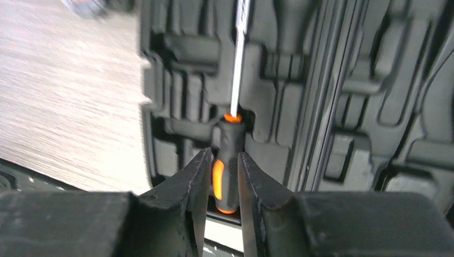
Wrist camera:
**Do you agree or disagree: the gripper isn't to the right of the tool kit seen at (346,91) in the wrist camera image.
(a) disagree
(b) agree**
b

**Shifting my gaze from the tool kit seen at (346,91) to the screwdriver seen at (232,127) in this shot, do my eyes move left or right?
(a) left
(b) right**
a

